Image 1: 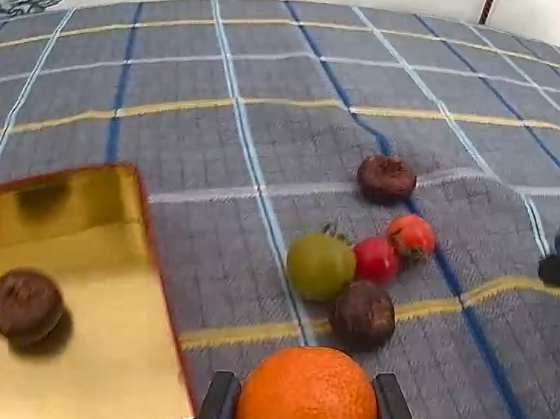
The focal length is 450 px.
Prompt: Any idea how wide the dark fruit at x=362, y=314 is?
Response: 3.6 cm.

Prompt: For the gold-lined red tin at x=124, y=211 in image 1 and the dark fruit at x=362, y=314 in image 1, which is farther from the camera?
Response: The gold-lined red tin.

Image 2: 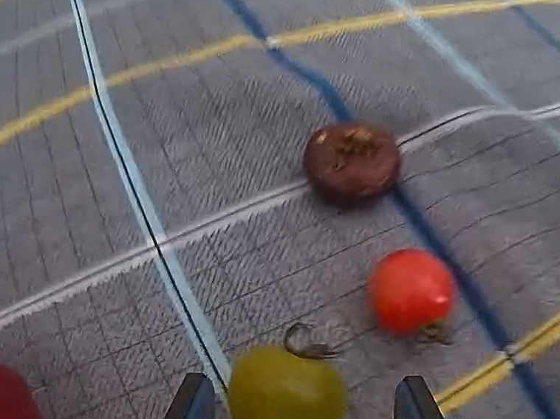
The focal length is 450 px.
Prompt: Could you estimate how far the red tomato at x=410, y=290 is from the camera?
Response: 15.5 cm.

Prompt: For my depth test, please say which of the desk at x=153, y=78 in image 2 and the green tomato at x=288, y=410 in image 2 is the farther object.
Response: The desk.

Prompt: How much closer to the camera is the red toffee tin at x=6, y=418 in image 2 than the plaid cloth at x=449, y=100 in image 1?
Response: 32.6 cm.

